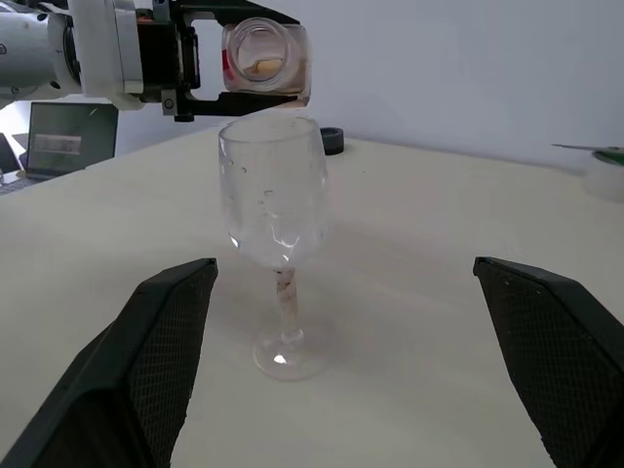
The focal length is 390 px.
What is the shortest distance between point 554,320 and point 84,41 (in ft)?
0.85

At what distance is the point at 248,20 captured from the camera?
0.743 ft

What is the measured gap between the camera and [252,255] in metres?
0.24

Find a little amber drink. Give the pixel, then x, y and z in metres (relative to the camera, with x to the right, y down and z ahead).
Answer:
(260, 66), at (-0.029, -0.101, 0.237)

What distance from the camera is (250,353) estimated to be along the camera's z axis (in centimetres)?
31.1

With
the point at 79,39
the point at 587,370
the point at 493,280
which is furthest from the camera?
the point at 79,39

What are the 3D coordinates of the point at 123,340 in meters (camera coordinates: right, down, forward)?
(-0.030, 0.018, 0.063)

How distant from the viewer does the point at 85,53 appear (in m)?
0.22

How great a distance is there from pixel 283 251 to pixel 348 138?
60.0cm

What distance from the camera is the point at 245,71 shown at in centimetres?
23.6

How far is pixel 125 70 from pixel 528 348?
0.25 m

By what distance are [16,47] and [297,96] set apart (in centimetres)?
17.2

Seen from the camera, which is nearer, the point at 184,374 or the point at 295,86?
the point at 184,374

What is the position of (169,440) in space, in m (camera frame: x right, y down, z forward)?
(-0.025, 0.038, 0.069)

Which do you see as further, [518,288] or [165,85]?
[165,85]

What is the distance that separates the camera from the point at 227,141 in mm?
212

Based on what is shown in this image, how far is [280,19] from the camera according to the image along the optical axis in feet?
0.76

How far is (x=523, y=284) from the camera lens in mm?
82
